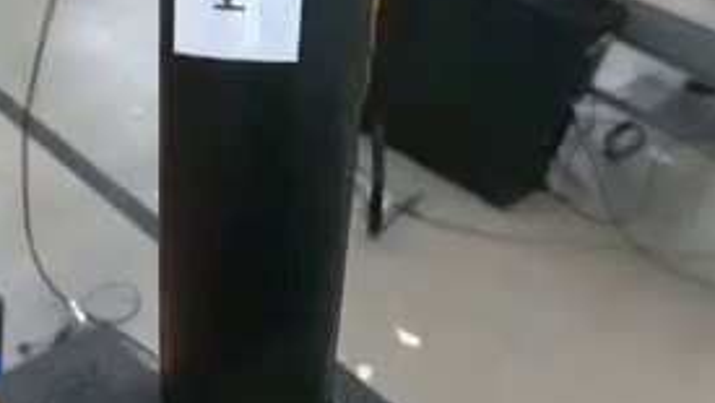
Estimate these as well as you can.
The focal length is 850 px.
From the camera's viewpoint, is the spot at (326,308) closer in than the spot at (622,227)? yes
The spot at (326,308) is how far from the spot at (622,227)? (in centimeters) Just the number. 261
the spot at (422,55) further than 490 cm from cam no
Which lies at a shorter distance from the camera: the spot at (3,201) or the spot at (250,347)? spot at (250,347)
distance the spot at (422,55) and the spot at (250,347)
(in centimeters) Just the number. 238
